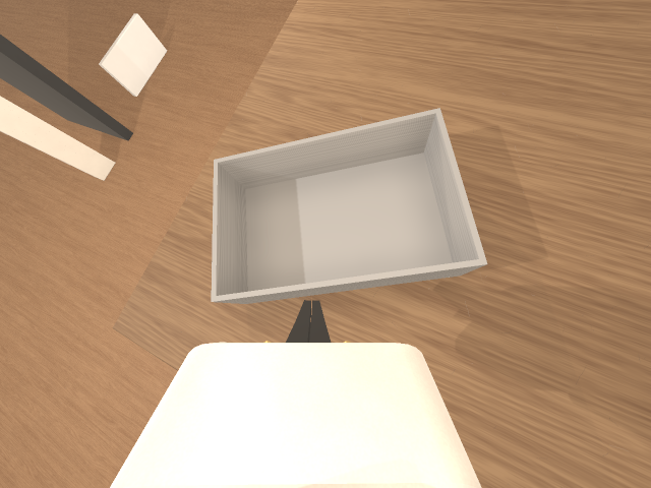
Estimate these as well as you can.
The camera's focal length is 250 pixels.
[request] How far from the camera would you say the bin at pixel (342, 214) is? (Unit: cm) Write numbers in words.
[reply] Twenty-seven centimetres
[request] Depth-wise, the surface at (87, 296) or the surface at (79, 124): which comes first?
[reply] The surface at (87, 296)
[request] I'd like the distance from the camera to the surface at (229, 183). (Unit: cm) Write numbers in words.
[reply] Twenty-six centimetres
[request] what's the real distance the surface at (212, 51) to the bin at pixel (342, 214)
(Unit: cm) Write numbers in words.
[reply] Two hundred two centimetres
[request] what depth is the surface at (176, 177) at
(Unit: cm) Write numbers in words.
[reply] One hundred forty-two centimetres
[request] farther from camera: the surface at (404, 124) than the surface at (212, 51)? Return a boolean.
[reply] False
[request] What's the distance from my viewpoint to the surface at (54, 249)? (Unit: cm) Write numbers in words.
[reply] One hundred forty-five centimetres
